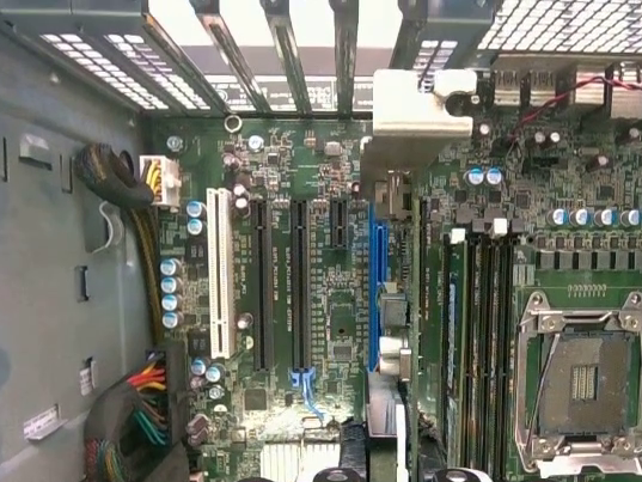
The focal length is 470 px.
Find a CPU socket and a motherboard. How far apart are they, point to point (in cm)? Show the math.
CPU socket: pixel (582, 395), depth: about 26.2 cm
Motherboard: pixel (567, 254), depth: about 24.8 cm
Offset in the image plane: about 7.9 cm
Depth offset = 26.2 - 24.8 = 1.4 cm
Distance = sqrt(offset in the image plane^2 + depth offset^2) = sqrt(7.9^2 + 1.4^2) = 8.0 cm
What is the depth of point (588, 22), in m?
0.181
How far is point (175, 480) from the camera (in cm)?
21.6
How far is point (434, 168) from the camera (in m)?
0.249
